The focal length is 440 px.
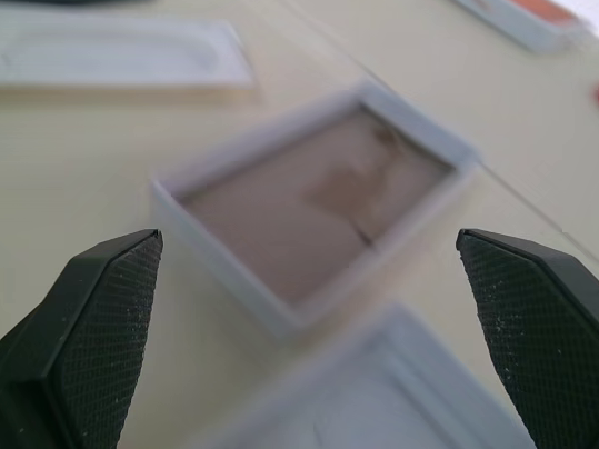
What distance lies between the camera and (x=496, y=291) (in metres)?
0.09

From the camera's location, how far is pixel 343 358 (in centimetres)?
18.5

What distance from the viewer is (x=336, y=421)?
0.17 m

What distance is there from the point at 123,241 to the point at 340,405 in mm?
120

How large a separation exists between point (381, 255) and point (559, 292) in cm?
15.4

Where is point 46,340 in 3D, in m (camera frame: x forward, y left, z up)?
(0.057, 0.034, -0.016)

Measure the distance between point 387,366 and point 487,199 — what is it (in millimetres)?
153

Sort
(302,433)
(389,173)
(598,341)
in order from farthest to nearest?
1. (389,173)
2. (302,433)
3. (598,341)

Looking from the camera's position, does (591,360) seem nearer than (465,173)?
Yes

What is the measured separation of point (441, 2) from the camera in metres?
0.54

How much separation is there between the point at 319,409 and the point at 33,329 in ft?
0.43

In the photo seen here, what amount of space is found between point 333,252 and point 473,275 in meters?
0.12

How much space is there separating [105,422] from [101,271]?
0.078 feet

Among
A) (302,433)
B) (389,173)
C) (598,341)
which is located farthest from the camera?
(389,173)

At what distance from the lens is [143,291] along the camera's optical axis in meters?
0.09

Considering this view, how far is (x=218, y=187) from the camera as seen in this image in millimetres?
228

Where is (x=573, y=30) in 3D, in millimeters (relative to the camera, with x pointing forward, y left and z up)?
(506, -310, 220)

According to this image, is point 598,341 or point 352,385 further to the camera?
point 352,385

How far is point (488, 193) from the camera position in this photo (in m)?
0.29

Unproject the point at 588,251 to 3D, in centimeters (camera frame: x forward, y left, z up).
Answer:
(28.3, -18.0, -1.7)

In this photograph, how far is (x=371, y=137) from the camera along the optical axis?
0.30 m

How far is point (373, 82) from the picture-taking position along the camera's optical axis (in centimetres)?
35.4

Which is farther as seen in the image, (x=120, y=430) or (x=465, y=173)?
(x=465, y=173)
